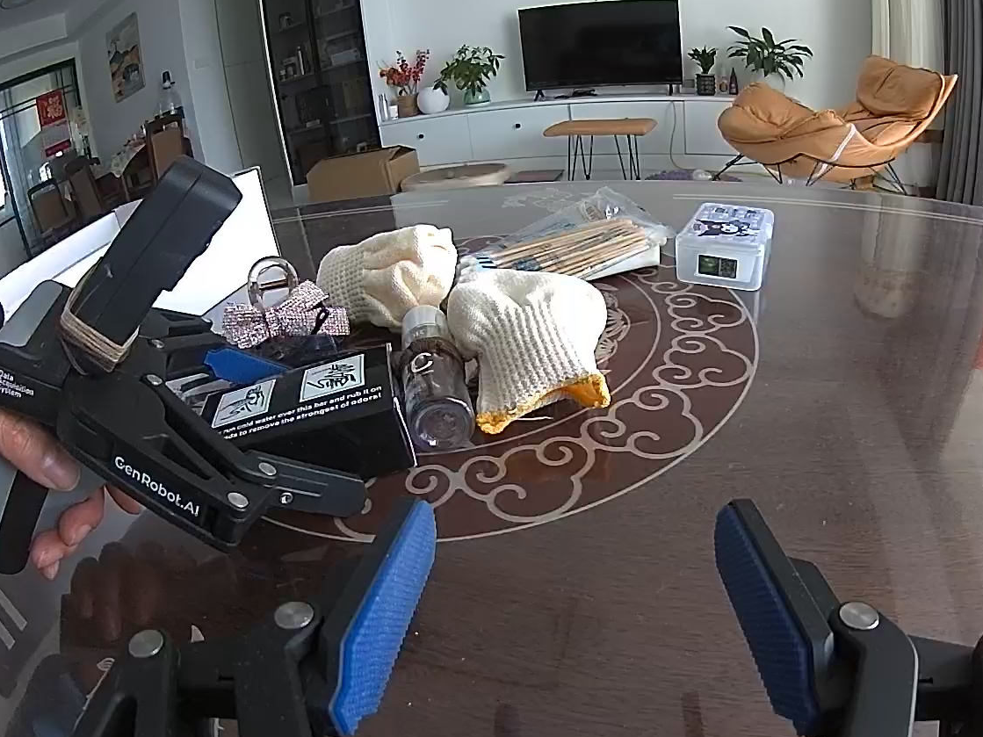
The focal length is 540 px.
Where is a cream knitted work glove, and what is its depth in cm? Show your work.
Position in the image: (533, 330)
Opposite edges: (470, 356), (605, 323)
Apparent size = √((605 - 470)² + (356 - 323)²) = 139 px
Real size ≈ 6.8 cm
Distance from the camera = focal length · real size / apparent size = 540 · 6.8 / 139 = 26.4 cm
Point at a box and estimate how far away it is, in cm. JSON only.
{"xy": [377, 171], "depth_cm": 272.9}
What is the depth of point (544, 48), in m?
2.64
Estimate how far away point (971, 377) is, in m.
0.24
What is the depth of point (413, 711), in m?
0.13
